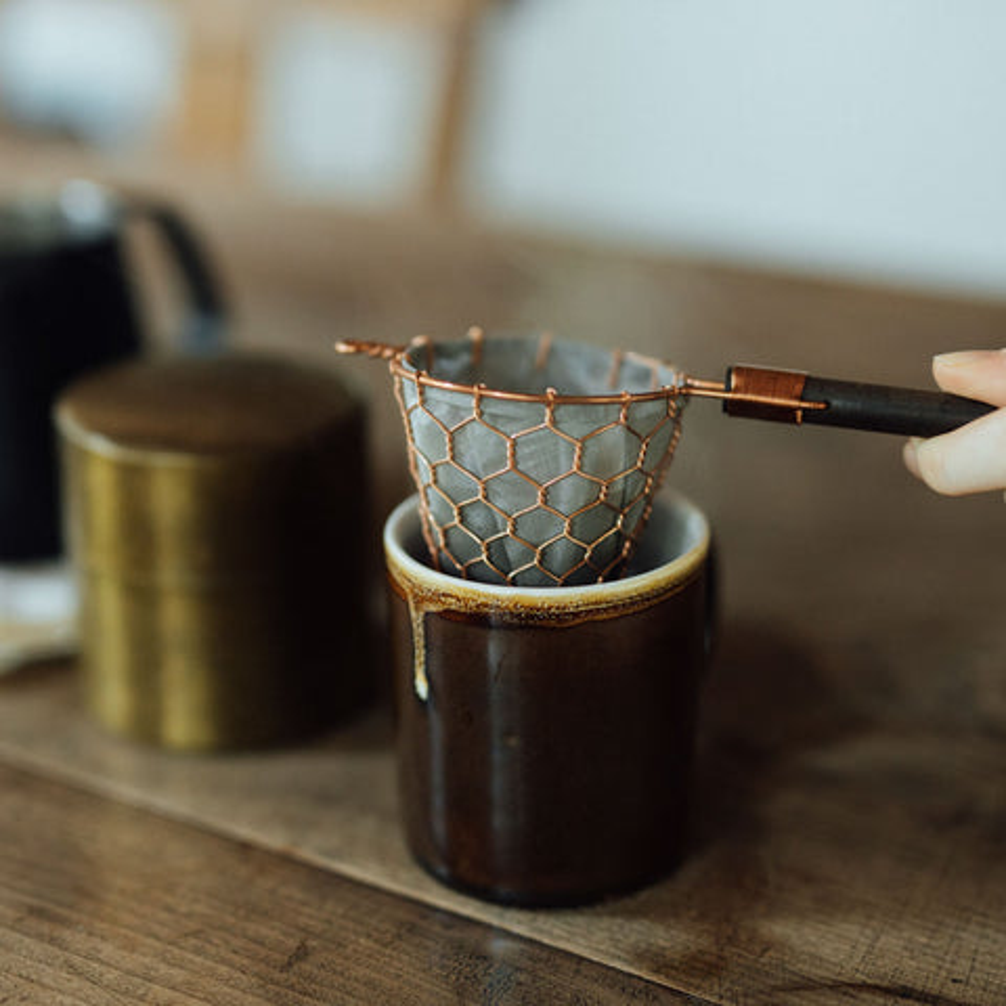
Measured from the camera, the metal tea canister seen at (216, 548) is 538 mm away.
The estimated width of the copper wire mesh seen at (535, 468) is 61 mm.
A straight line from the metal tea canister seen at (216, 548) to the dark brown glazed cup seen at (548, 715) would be 119 mm long.
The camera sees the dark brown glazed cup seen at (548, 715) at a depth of 472 mm.
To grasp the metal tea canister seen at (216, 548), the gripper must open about 82 mm.
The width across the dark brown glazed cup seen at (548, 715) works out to 76 mm.
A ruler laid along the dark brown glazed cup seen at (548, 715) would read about 109 mm.
